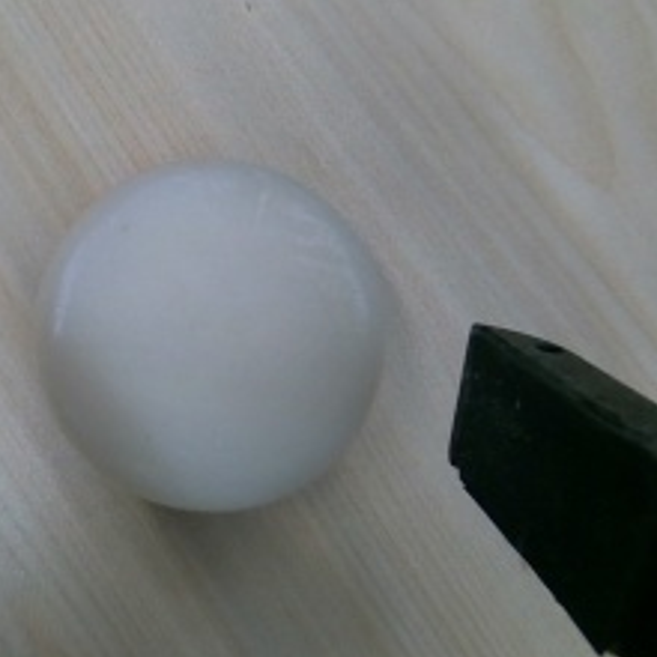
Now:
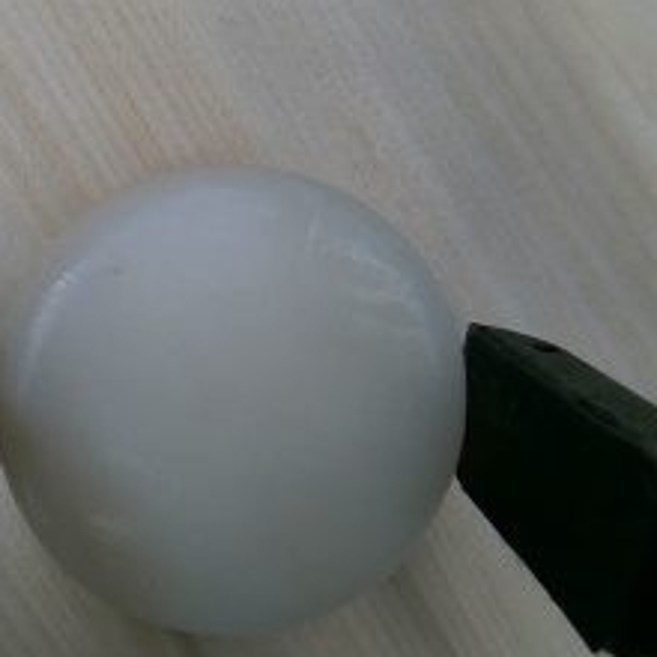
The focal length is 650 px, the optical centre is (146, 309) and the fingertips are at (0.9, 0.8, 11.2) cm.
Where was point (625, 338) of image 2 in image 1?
[528, 301]
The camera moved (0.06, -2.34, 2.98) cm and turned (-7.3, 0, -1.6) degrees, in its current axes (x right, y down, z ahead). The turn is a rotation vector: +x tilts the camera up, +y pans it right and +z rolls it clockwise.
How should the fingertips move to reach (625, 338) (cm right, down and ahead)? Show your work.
In image 1: (528, 301)
Lens distortion: small
Without the rotation = (528, 301) rotated by (7.3, 0, 1.6) degrees = (533, 228)
Shift in y = 228 - 338 = -110 px
Pixels from centre = 228 - 309 = -81 px
Depth = (focal length * move down - pixels from centre * move ahead) / shift = (650 * (-2.34) - (-81) * 2.98) / (-110) = (-1521 - (-241.38)) / (-110) = -1279.62 / (-110) = 11.6 cm
Right of the camera = (x - centre x) * depth / focal length = (625 - 146) * 11.6 / 650 = 8.5 cm
Down from the camera = (y - centre y) * depth / focal length = (338 - 309) * 11.6 / 650 = 0.5 cm
Offset = (right, down, depth) - fingertips = (8.5, 0.5, 11.6) - (0.9, 0.8, 11.2) = (7.6, -0.3, 0.4) cm
Between the fingers? no
